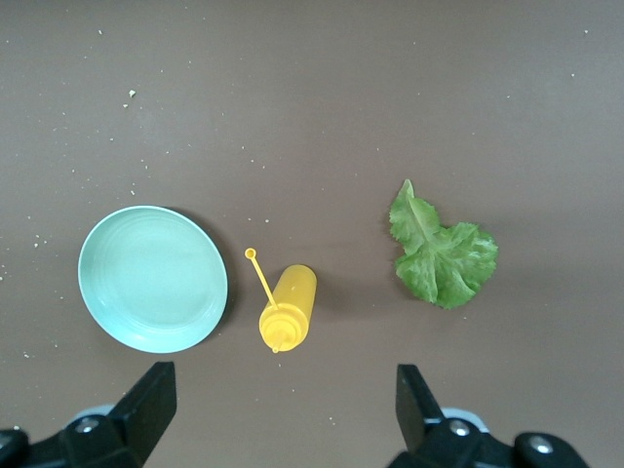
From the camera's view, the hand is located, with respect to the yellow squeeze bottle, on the right.
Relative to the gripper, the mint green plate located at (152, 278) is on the left.
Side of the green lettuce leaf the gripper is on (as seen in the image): left
